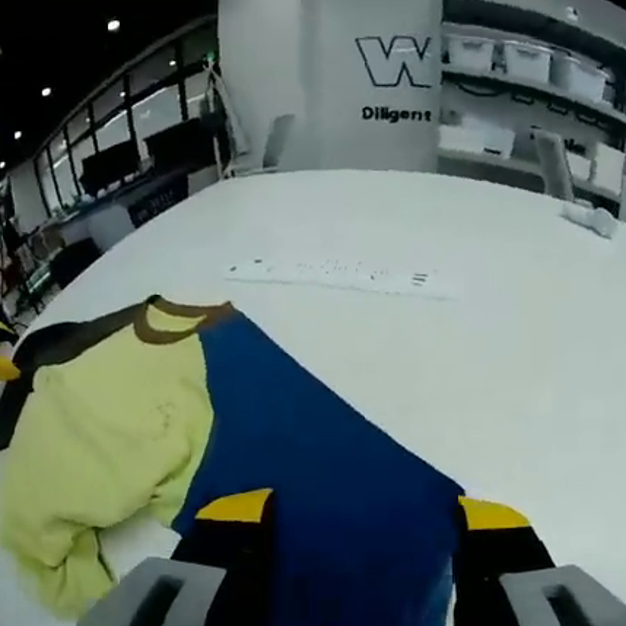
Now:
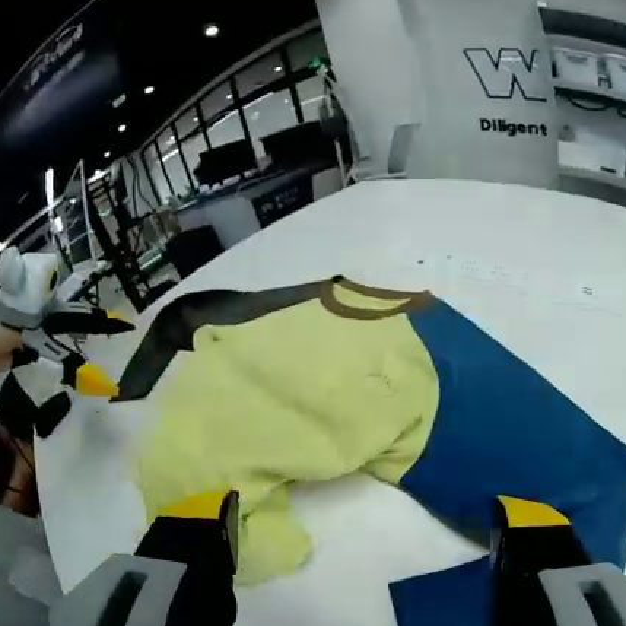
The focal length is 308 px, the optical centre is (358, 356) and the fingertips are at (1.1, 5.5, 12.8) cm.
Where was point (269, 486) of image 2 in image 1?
[70, 534]
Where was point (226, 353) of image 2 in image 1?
[54, 394]
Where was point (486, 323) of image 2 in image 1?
[287, 333]
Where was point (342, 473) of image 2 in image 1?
[121, 519]
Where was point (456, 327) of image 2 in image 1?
[245, 343]
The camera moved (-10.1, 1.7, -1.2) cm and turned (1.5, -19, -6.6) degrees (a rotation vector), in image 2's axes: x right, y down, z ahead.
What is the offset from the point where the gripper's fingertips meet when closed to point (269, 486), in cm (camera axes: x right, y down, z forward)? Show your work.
In image 1: (70, 534)
Lens distortion: too large to triangulate
Depth by eye ≈ 18.2 cm
Right of the camera ≈ -5.8 cm
Down from the camera ≈ 8.5 cm
From the fingertips = (right, down, depth) − fingertips = (-5.8, 8.5, 18.2) − (1.1, 5.5, 12.8) = (-6.9, 3.0, 5.4) cm
Between the fingers? no
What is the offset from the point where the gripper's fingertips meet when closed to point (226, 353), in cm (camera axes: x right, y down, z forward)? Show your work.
In image 1: (54, 394)
Lens distortion: too large to triangulate
Depth by eye ≈ 31.4 cm
Right of the camera ≈ -14.3 cm
Down from the camera ≈ -0.3 cm
From the fingertips = (right, down, depth) − fingertips = (-14.3, -0.3, 31.4) − (1.1, 5.5, 12.8) = (-15.4, -5.8, 18.6) cm
Between the fingers? no
